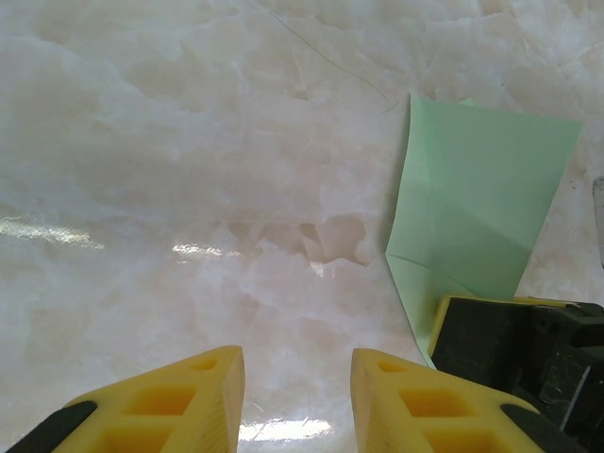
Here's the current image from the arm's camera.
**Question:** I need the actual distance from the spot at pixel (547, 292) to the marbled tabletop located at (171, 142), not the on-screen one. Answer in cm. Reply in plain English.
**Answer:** Going straight from the spot at pixel (547, 292) to the marbled tabletop located at (171, 142) covers 27.0cm.

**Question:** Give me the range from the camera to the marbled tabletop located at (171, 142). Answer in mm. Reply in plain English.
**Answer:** The marbled tabletop located at (171, 142) appears at a camera distance of 166mm.

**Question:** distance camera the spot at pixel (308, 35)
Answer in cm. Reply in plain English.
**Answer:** The camera sees the spot at pixel (308, 35) at a depth of 19.1cm.

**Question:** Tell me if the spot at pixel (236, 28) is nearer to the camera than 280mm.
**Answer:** Yep

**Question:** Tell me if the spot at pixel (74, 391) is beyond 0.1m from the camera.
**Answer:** Yep

